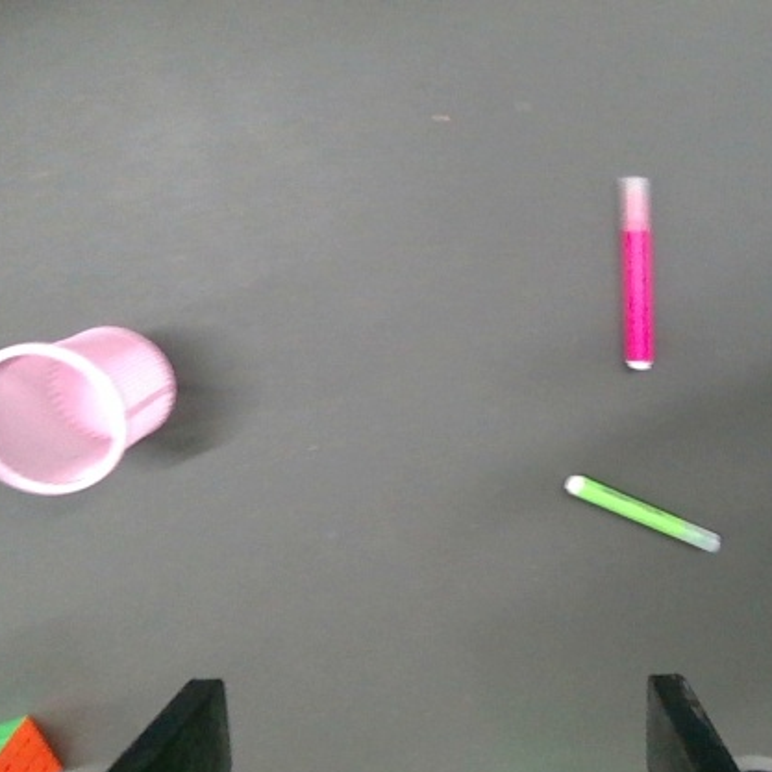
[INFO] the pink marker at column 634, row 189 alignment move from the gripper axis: 112 mm right, 213 mm up
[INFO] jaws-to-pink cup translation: 291 mm left, 61 mm up, 332 mm forward
